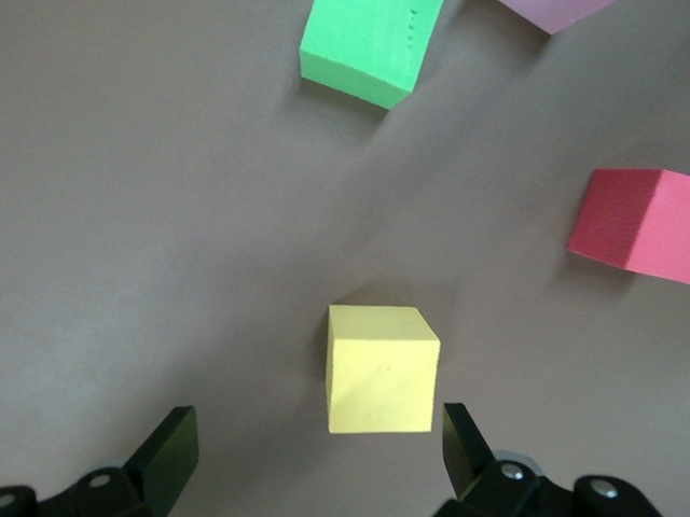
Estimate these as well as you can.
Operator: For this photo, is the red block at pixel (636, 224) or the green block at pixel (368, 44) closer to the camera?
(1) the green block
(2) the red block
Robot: 1
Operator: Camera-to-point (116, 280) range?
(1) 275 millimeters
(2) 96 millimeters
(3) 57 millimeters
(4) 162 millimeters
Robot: 1
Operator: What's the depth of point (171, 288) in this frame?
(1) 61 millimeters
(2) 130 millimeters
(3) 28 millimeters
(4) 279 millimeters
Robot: 4
